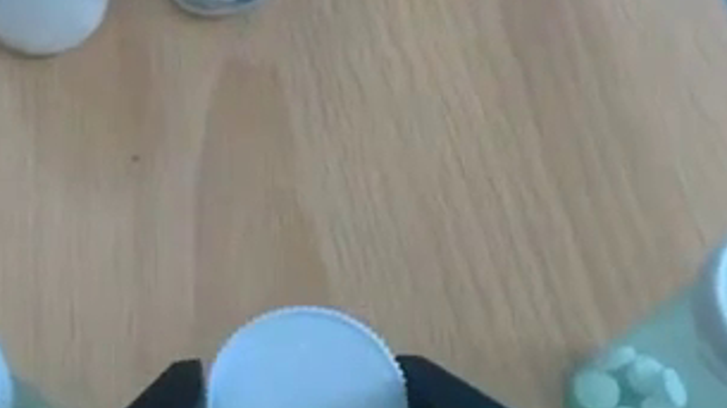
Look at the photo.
Quick one: depth of the spot at (377, 91), in inches? No need to be exact. 8
Guess how far the spot at (539, 378) is from the lens. [inches] No need to be exact. 7
Given the spot at (342, 335) and the spot at (25, 196), return the one farther from the camera. spot at (25, 196)
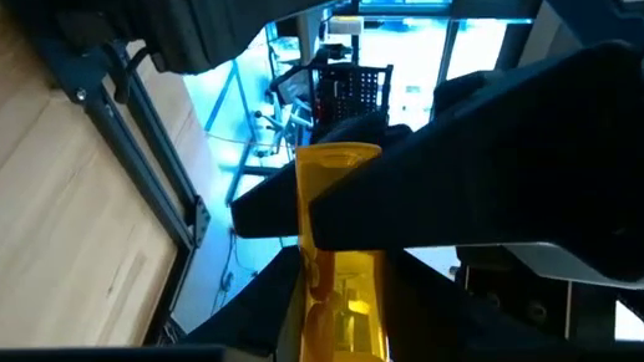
Quick one: depth of the spot at (365, 194), in inches? No need to be exact. 4
Guess how far the spot at (307, 167) is from the lens. [inches] No need to be exact. 4
Given the spot at (10, 156) and the spot at (406, 352), return the one farther from the camera. spot at (10, 156)
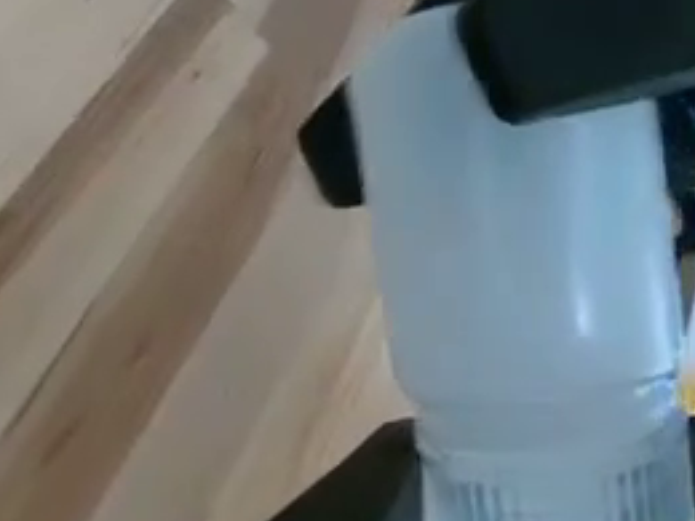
Quick one: depth of the spot at (185, 343), in inches? No need to be exact. 14
Guess how far the spot at (549, 399) is from the lens. [inches] No need to be exact. 4
Given the spot at (602, 118) and the spot at (30, 364), return the one farther from the camera. spot at (30, 364)
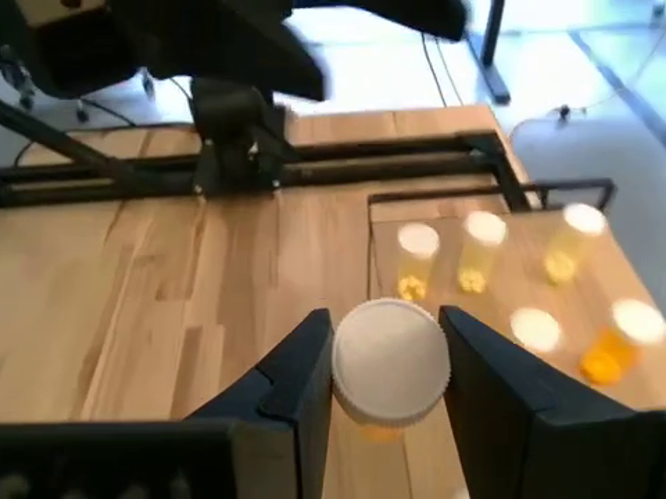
Quick one: depth of the spot at (615, 325), in inches? No need to be exact. 10
Guess how far the spot at (491, 307) is from the lens. [inches] No need to be exact. 13
Given the spot at (618, 67) and the spot at (580, 372), return the one farther from the camera. spot at (618, 67)
